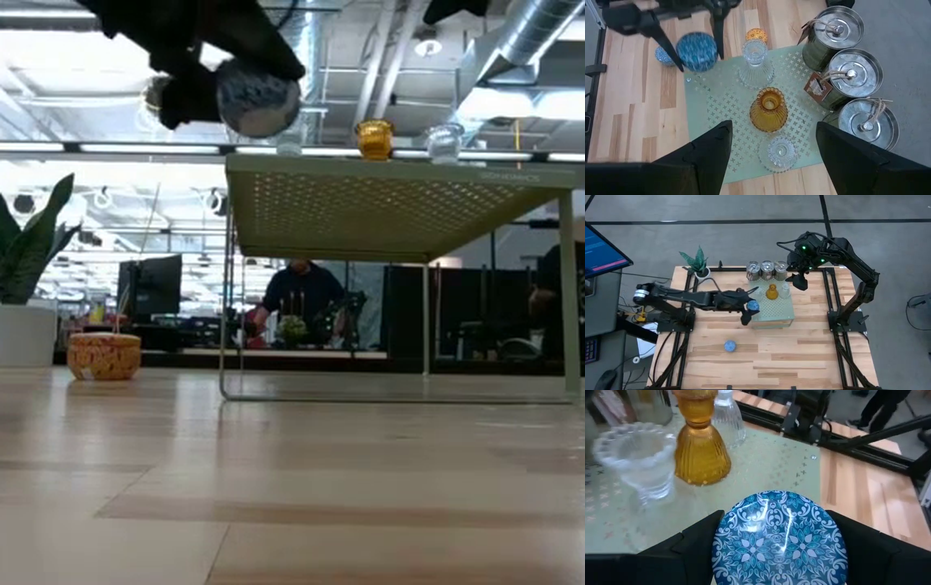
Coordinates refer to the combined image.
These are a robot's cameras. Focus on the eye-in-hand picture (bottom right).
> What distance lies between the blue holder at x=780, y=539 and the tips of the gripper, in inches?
Distance is 1.0 in.
